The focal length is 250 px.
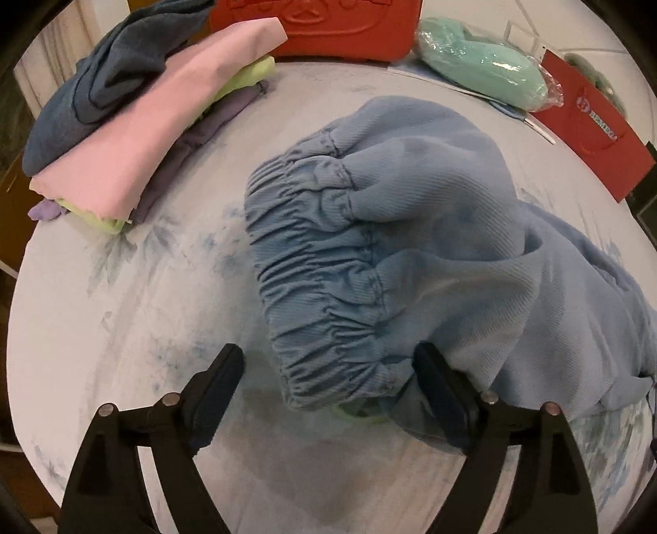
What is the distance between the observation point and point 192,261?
0.163 metres

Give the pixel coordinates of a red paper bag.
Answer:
(595,127)

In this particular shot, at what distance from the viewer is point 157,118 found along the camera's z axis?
0.132 m

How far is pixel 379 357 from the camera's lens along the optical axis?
0.095 metres

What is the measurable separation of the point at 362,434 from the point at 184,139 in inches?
10.42

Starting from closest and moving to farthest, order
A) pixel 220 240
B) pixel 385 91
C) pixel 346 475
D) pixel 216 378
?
pixel 216 378 < pixel 346 475 < pixel 220 240 < pixel 385 91

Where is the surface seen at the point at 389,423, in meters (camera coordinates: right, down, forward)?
(0.036, 0.082, 0.120)

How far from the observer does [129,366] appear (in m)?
0.132

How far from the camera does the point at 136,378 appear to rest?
129 mm

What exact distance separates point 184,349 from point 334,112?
0.871 ft

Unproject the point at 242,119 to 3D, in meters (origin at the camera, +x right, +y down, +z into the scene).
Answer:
(-0.093, -0.178, 0.236)

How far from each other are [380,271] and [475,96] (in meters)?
0.399

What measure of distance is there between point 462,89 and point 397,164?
35.9 centimetres

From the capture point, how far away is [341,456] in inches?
4.47

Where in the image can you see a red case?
(328, 29)

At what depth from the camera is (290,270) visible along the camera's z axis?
9.4cm

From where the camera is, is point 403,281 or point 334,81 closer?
point 403,281

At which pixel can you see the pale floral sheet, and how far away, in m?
[143,296], 0.153 m

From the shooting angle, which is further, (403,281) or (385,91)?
(385,91)

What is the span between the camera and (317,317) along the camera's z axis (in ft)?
0.300
